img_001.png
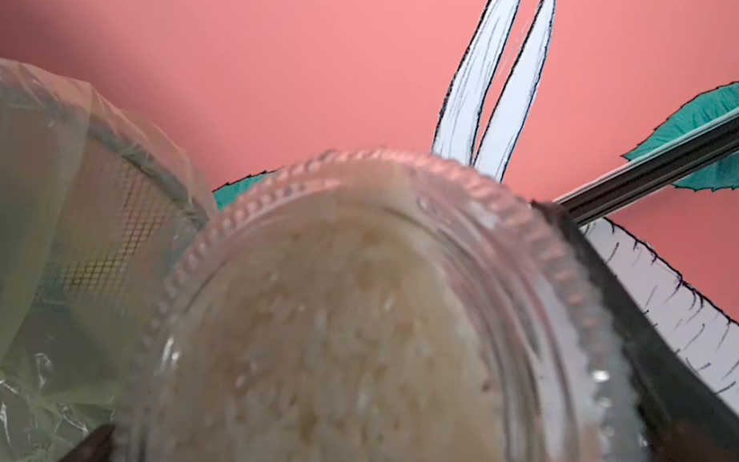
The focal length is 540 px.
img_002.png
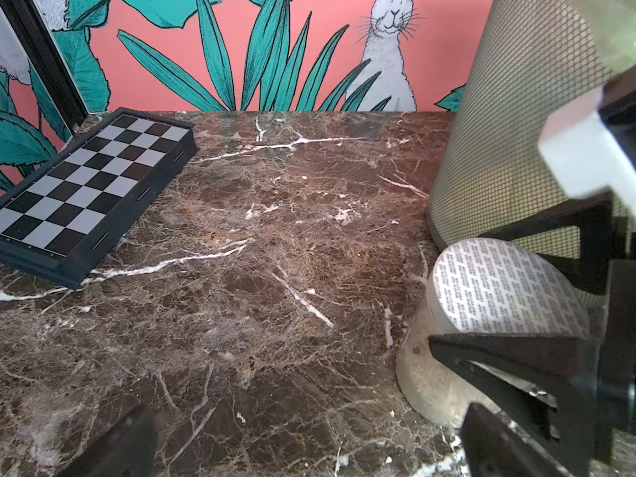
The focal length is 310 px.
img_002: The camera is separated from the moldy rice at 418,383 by 23.4 cm.
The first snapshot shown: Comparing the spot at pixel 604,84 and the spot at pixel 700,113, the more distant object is the spot at pixel 700,113.
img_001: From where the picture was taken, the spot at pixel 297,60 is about 45.0 cm away.
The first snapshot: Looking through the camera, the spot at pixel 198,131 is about 47.7 cm away.
